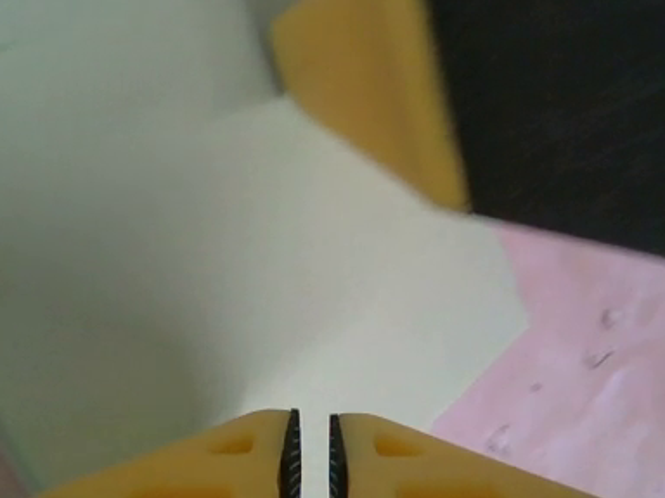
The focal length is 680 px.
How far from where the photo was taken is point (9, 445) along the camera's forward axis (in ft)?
0.310

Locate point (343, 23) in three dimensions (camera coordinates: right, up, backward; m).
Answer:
(0.001, 0.029, -0.084)

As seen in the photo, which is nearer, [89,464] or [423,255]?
[89,464]

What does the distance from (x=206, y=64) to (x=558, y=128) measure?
5.5 centimetres

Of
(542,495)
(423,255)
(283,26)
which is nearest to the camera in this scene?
(542,495)

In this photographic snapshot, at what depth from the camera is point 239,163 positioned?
0.109 m

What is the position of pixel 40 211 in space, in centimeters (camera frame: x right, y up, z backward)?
(-4.0, 0.5, -9.2)

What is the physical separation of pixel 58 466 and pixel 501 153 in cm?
7.5

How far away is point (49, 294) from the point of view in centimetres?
9.5

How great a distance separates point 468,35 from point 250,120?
0.045 meters

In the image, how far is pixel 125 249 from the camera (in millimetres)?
100

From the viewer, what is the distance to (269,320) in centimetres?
11.6

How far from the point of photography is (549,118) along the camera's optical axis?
76 millimetres

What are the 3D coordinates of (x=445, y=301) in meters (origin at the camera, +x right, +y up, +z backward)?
(0.023, -0.010, -0.140)

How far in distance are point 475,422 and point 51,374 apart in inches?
3.55

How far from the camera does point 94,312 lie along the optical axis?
9.9 centimetres

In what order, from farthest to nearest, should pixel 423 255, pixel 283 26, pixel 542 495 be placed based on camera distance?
pixel 423 255, pixel 283 26, pixel 542 495

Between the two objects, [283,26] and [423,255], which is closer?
[283,26]

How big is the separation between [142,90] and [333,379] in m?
0.061

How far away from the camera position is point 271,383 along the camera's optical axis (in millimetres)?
118

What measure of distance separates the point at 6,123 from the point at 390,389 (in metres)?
0.084

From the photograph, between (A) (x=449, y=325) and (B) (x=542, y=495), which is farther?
(A) (x=449, y=325)

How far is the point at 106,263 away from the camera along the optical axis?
0.099 m
